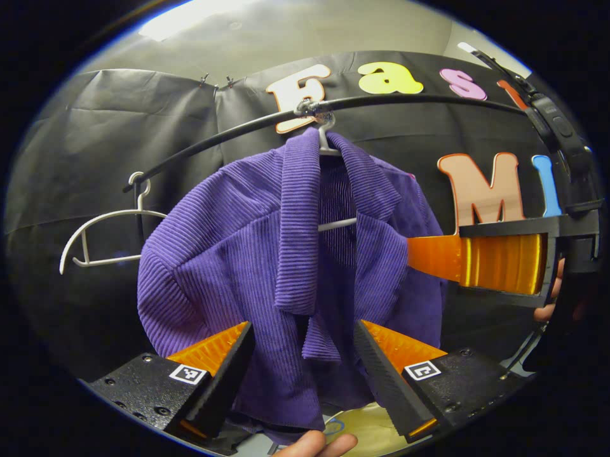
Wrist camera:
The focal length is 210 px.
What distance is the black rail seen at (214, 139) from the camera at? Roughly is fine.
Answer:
24cm
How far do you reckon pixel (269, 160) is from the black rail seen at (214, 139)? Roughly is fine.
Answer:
13cm
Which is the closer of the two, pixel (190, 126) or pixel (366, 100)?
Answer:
pixel (366, 100)
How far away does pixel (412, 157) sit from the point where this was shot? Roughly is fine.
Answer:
46cm
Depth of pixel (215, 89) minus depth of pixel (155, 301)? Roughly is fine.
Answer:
59cm
